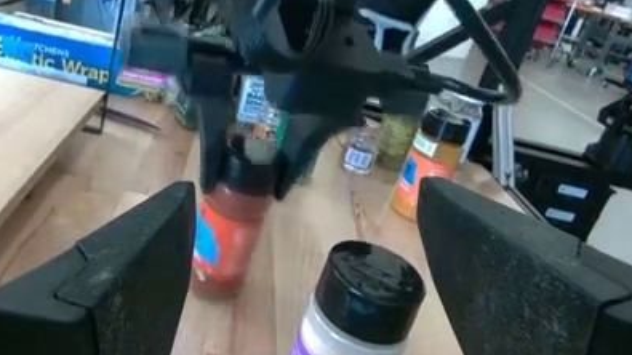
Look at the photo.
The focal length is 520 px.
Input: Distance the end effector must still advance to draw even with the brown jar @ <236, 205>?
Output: Estimated 18 centimetres.
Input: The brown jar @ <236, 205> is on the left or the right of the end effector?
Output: I'm going with left.
